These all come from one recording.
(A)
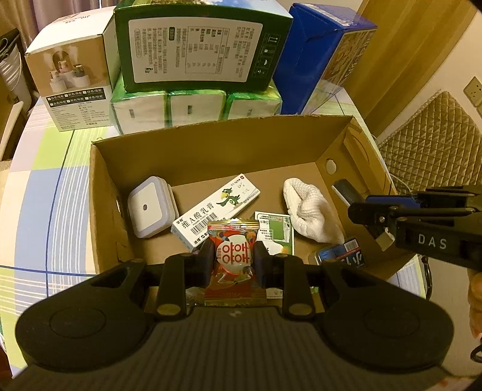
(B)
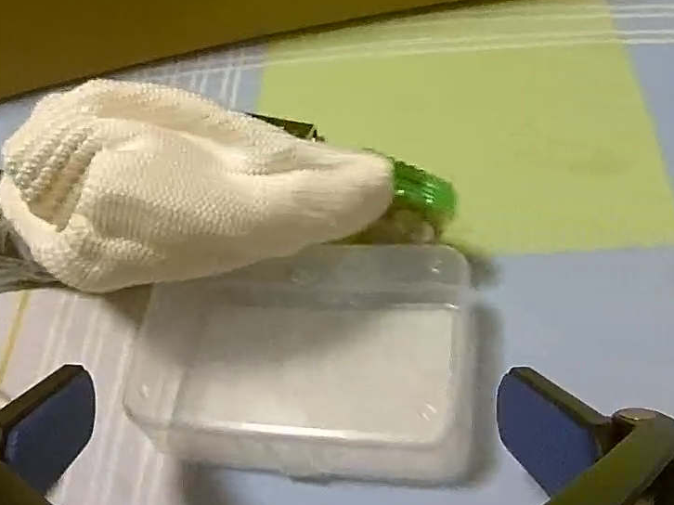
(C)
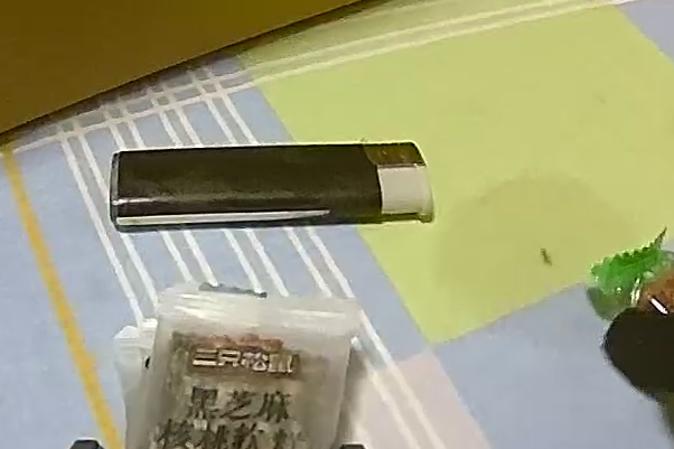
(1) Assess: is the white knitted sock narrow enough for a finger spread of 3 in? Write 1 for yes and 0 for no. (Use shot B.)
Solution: 1
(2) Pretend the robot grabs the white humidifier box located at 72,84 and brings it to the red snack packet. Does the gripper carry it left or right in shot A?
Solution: right
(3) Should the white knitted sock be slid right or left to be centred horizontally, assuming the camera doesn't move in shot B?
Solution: right
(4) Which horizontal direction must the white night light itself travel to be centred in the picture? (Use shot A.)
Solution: right
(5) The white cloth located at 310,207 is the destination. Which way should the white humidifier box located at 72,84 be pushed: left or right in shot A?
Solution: right
